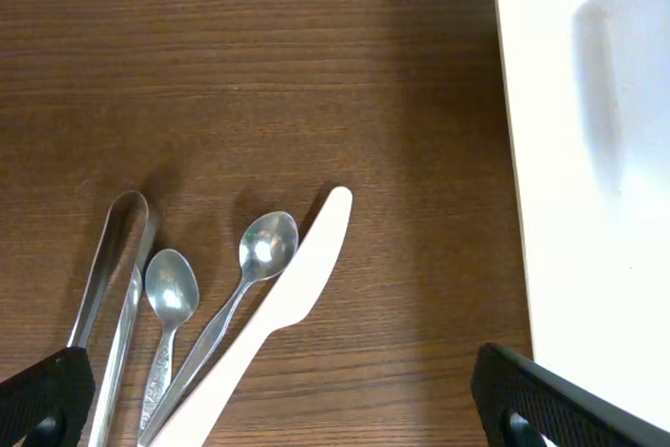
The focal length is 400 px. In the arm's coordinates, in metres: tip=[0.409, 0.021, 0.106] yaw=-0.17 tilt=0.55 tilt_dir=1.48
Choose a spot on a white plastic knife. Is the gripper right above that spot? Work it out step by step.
White plastic knife: pixel (297, 279)
Spot straight below the gripper: (292, 311)
Gap right in the picture ≈ 0.002 m
Gap up in the picture ≈ 0.016 m
Picture right, in the arm's axes = (cos(yaw), sin(yaw)) = (cos(-0.17), sin(-0.17)) = (0.986, -0.169)
Picture up, in the arm's axes = (-sin(yaw), cos(yaw)) = (0.169, 0.986)
Move = gap right × picture right + gap up × picture up = 0.002 × (0.986, -0.169) + 0.016 × (0.169, 0.986) = (0.005, 0.015) m
Goal = tip + move = (0.409, 0.021) + (0.005, 0.015) = (0.414, 0.036) m
Length of the move = √(0.005² + 0.015²) = 0.016 m
Lined up (within 0.02 m)? 0.016 < 0.02, so yes
